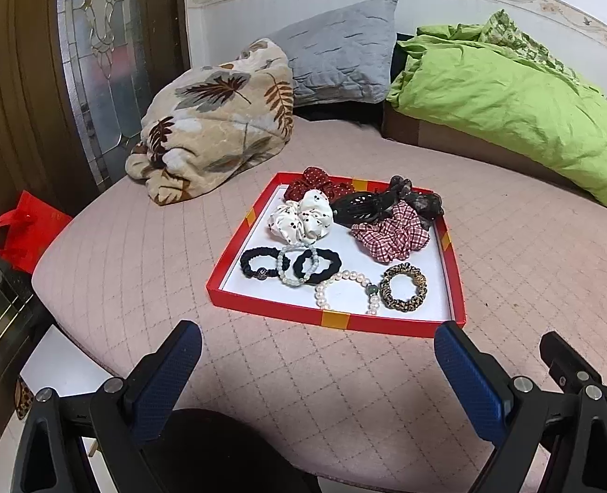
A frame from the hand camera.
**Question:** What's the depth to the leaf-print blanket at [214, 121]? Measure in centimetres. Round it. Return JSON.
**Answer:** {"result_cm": 47}

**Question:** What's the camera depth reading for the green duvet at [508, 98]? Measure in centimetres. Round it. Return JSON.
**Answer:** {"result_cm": 47}

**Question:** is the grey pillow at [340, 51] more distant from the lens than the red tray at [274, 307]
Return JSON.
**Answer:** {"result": true}

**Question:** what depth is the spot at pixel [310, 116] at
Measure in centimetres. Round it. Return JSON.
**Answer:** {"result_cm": 74}

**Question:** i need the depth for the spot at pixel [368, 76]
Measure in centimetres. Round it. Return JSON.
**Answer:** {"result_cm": 58}

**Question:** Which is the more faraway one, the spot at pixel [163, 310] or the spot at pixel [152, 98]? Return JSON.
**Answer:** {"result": "spot at pixel [152, 98]"}

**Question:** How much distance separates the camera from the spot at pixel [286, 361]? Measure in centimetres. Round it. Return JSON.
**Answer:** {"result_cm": 25}

